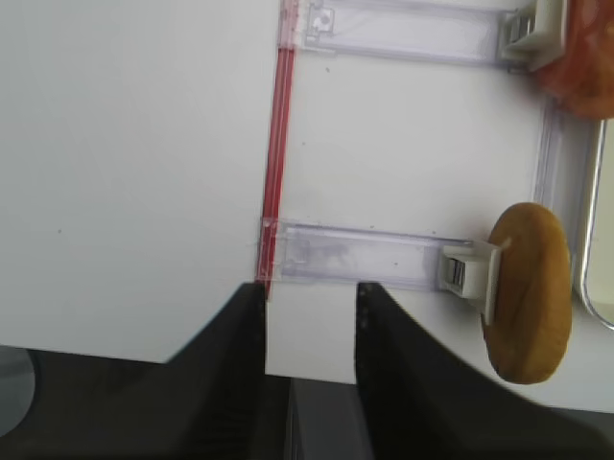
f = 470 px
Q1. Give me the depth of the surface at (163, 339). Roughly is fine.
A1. It's 30 cm away.

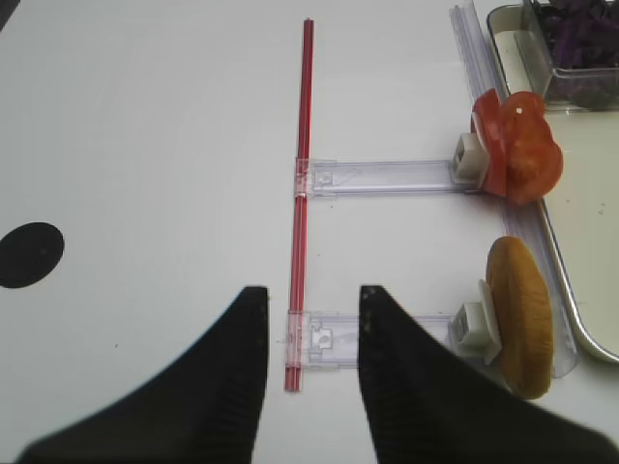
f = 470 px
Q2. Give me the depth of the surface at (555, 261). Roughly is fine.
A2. It's 34 cm away.

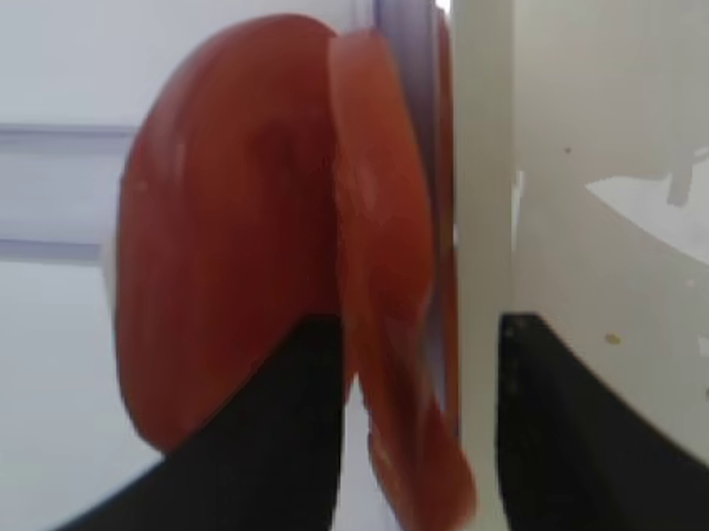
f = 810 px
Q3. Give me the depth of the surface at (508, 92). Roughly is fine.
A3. It's 16 cm away.

